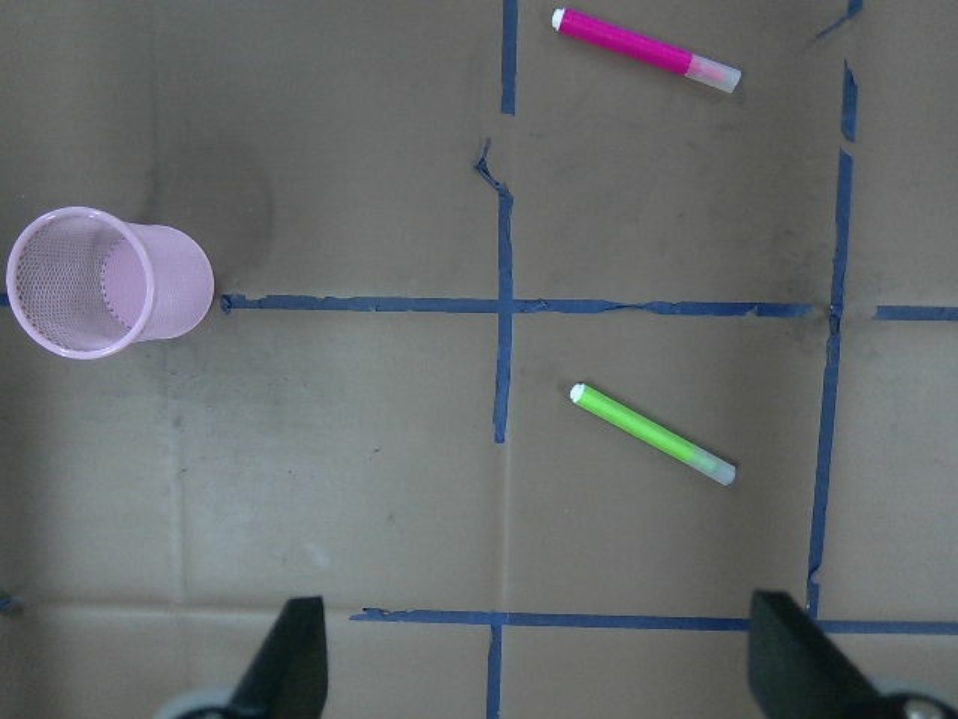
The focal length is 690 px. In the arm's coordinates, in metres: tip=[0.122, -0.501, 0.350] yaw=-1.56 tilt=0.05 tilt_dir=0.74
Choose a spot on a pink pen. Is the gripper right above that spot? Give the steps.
Pink pen: at (644, 50)
Going straight down, the gripper lands at: (515, 410)
Offset right in the picture: about 0.091 m
Offset up in the picture: about 0.249 m
Picture right, in the arm's axes = (cos(yaw), sin(yaw)) = (cos(-1.56), sin(-1.56)) = (0.011, -1.000)
Picture up, in the arm's axes = (-sin(yaw), cos(yaw)) = (1.000, 0.011)
Move = offset right * picture right + offset up * picture up = 0.091 * (0.011, -1.000) + 0.249 * (1.000, 0.011) = (0.250, -0.088) m
Target = tip + move = (0.122, -0.501) + (0.250, -0.088) = (0.372, -0.589) m
Distance to move = sqrt(0.250^2 + (-0.088)^2) = 0.265 m
Lined up (within 0.02 m)? 0.265 >= 0.02, so no
